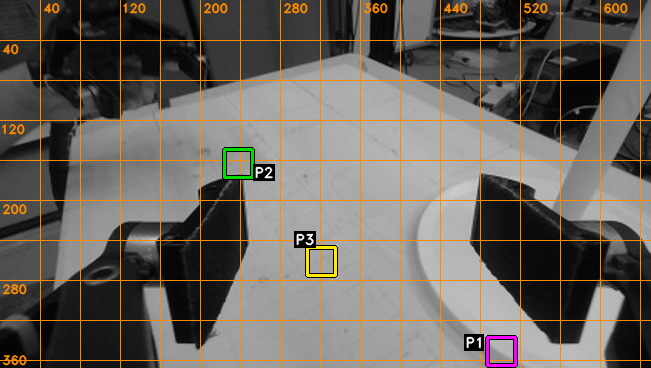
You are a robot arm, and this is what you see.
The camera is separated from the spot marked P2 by 42.8 cm.
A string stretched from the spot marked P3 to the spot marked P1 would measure 14.8 cm.
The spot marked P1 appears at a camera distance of 21.6 cm.
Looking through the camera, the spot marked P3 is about 29.6 cm away.
